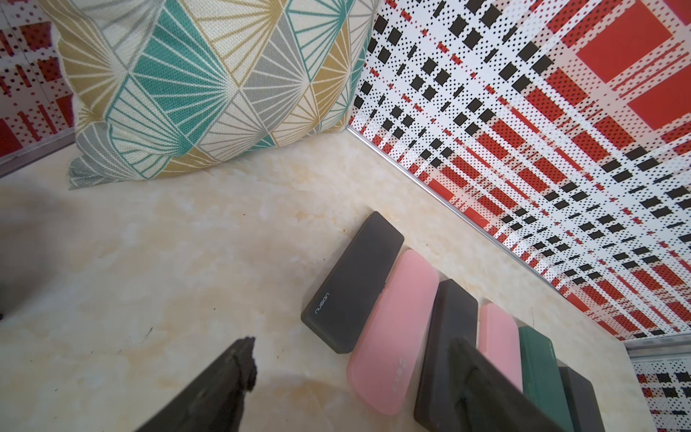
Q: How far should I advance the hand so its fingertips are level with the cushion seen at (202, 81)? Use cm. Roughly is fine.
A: Approx. 17cm.
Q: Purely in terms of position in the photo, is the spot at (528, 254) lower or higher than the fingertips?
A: Higher.
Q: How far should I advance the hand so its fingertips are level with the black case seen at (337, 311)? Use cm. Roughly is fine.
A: Approx. 14cm.
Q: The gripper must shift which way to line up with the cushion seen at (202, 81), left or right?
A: Left.
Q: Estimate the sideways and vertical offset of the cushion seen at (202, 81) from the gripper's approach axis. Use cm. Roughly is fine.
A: Left by 13cm / up by 9cm.
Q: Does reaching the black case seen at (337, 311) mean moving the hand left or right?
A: left
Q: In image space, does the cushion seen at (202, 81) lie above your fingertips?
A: Yes.
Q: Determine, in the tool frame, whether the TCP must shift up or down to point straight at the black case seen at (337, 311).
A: Down.
